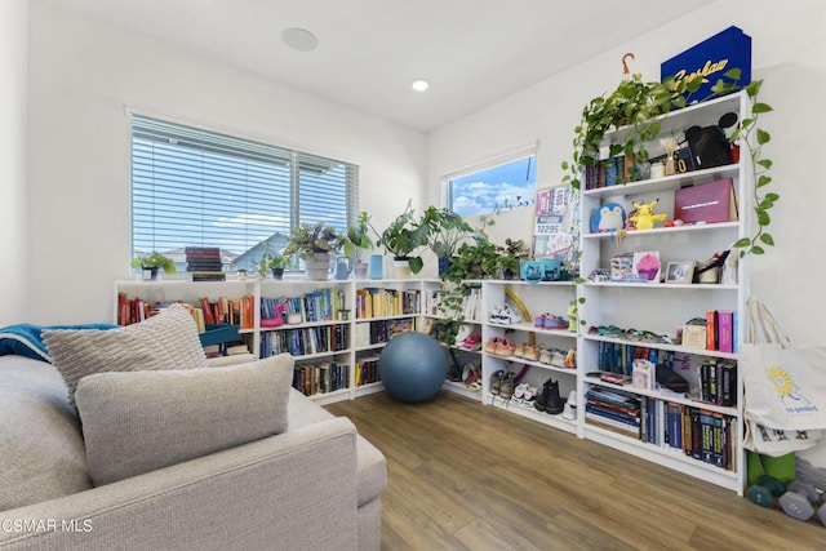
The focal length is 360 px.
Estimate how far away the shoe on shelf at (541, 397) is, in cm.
266.6
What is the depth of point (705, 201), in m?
1.99
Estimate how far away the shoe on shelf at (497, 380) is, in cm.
301.6
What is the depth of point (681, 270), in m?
2.08
